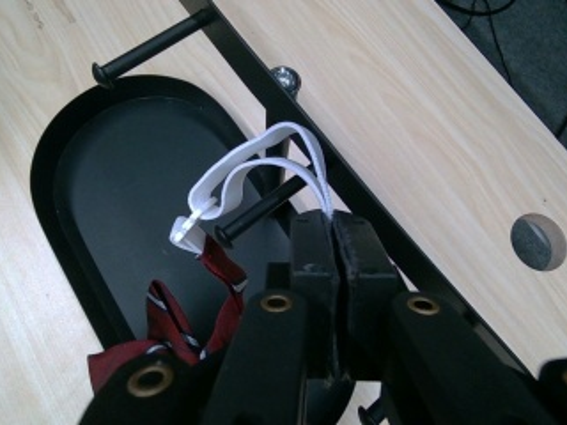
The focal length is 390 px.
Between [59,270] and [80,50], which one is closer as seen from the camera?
[59,270]

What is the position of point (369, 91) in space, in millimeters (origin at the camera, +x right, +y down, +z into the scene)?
(78, -110, 347)

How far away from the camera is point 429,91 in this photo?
13.85 inches

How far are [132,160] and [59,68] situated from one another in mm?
112

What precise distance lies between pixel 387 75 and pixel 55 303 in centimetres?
33.2

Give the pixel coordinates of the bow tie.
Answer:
(170, 330)

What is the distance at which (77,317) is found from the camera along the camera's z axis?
0.28 m

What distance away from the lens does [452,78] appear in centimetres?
35.8

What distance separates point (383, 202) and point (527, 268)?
0.13 m

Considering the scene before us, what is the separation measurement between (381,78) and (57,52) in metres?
0.29

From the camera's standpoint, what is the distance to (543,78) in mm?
1193

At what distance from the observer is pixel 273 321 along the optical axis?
0.214 ft

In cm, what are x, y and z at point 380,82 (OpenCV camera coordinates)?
(8.8, -11.9, 35.1)

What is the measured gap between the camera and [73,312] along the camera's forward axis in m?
0.28

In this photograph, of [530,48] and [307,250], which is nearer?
[307,250]

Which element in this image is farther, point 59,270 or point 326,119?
point 326,119

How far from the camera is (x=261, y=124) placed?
1.083ft

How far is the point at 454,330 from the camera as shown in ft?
0.20
